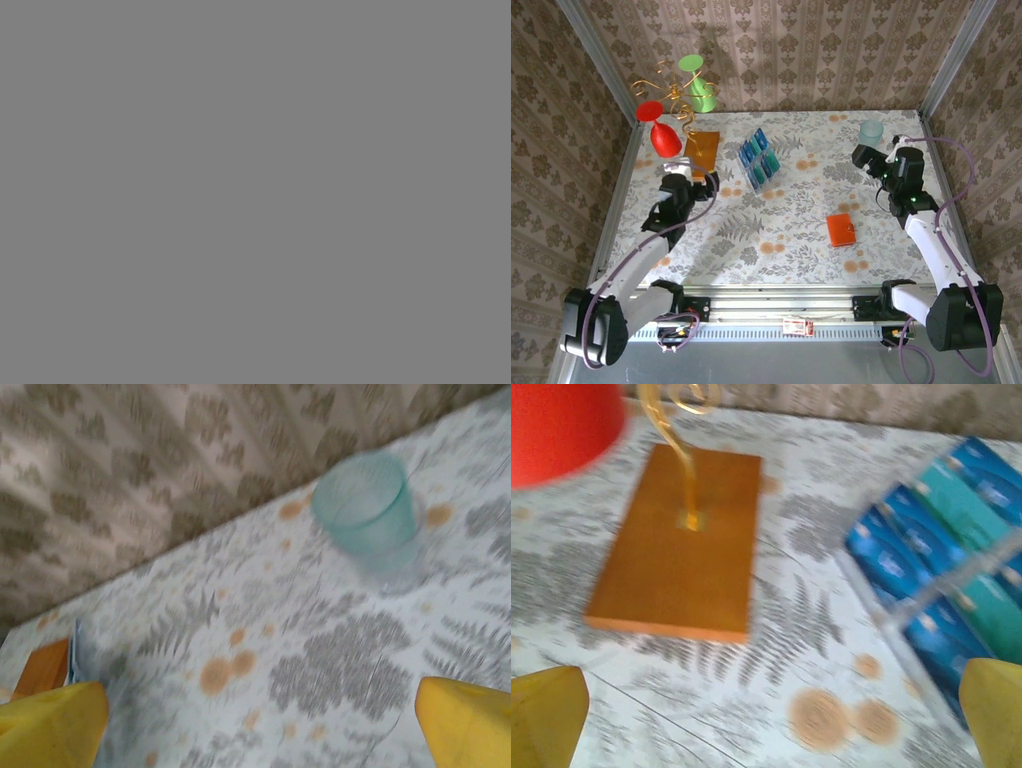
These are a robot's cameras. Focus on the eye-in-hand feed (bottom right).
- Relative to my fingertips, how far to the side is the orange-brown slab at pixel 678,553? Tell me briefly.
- Probably 3.0 inches left.
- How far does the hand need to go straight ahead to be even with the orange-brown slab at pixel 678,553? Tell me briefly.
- It's 8.2 inches.
